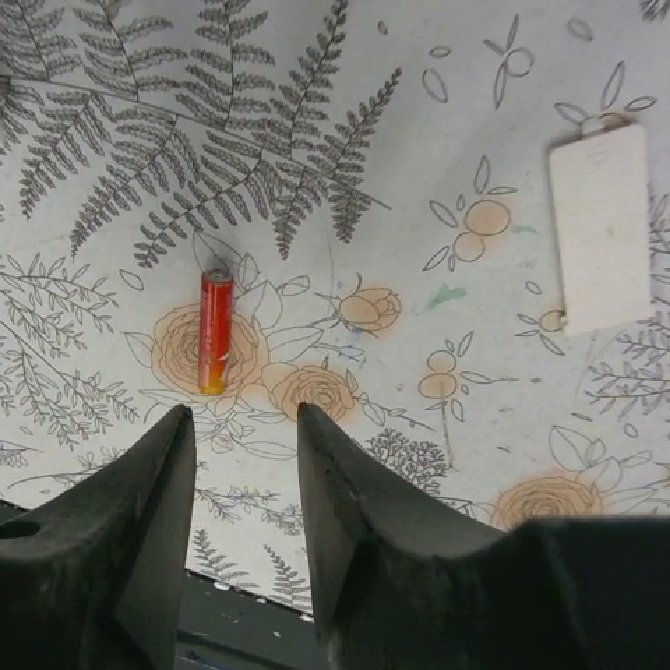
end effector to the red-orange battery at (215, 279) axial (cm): 5
